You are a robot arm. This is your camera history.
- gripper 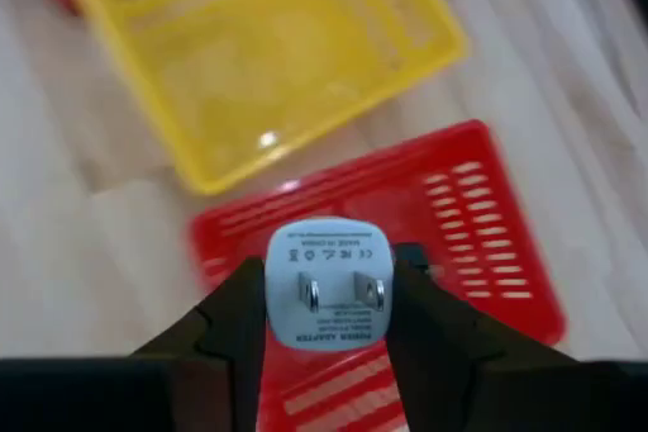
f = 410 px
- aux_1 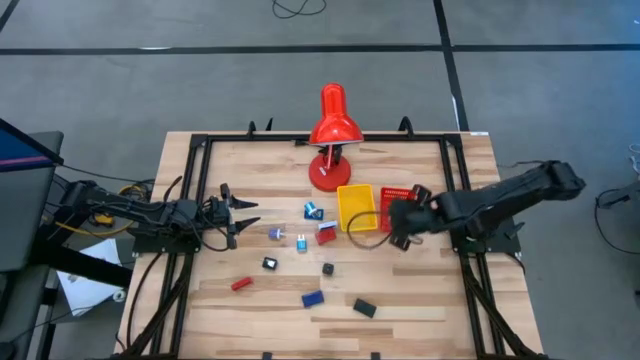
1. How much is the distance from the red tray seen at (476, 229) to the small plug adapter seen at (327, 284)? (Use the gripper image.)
about 157 mm
